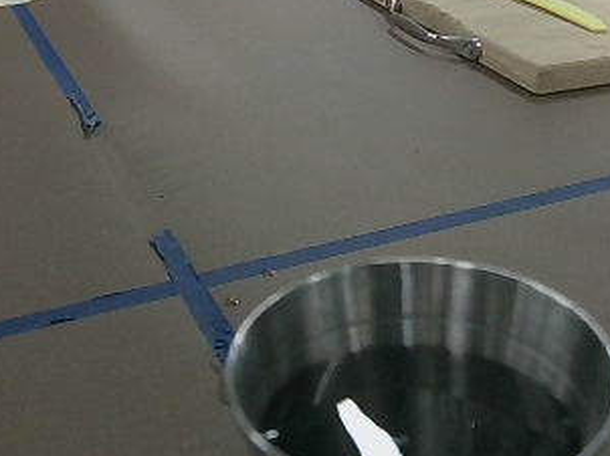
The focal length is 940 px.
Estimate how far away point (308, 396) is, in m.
0.182
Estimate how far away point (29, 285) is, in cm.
34.6
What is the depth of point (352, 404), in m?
0.186
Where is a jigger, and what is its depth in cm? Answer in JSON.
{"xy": [425, 404], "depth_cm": 18.9}
